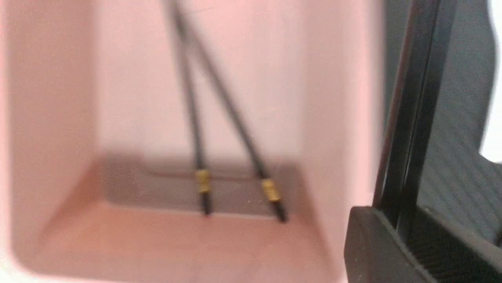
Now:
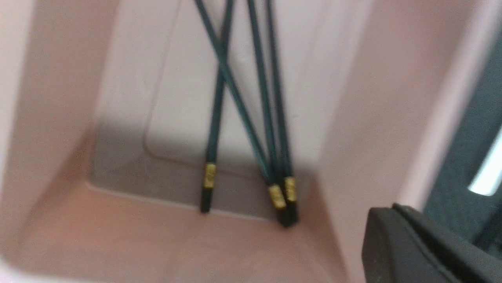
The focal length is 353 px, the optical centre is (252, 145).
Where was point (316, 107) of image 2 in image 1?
[286, 105]
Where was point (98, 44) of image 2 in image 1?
[85, 90]
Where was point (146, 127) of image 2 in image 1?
[141, 150]
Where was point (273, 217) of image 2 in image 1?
[269, 213]
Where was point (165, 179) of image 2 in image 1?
[165, 191]
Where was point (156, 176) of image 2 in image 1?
[157, 189]
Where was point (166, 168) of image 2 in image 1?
[165, 182]
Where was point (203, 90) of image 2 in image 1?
[181, 110]
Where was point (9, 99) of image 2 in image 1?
out of view
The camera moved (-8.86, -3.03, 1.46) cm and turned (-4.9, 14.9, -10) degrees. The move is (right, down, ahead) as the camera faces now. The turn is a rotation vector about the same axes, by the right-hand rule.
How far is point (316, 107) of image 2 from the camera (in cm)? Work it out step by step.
In image 1: (286, 105)
Lens distortion: small
With the camera's turn undone = (286, 105) rotated by (4.9, -14.9, 10) degrees = (203, 72)
Parallax in x = 203 - 316 = -113 px
Pixels from centre = 203 - 252 = -49 px
Depth = (focal length * move right - pixels from centre * move ahead) / parallax = (353 * (-8.86) - (-49) * 1.46) / (-113) = (-3127.58 - (-71.54)) / (-113) = -3056.04 / (-113) = 27.0 cm
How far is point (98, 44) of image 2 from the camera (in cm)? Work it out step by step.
In image 1: (85, 90)
Lens distortion: small
With the camera's turn undone = (85, 90) rotated by (4.9, -14.9, 10) degrees = (-33, 2)
Parallax in x = -33 - 98 = -131 px
Pixels from centre = -33 - 252 = -285 px
Depth = (focal length * move right - pixels from centre * move ahead) / parallax = (353 * (-8.86) - (-285) * 1.46) / (-131) = (-3127.58 - (-416.1)) / (-131) = -2711.48 / (-131) = 20.7 cm
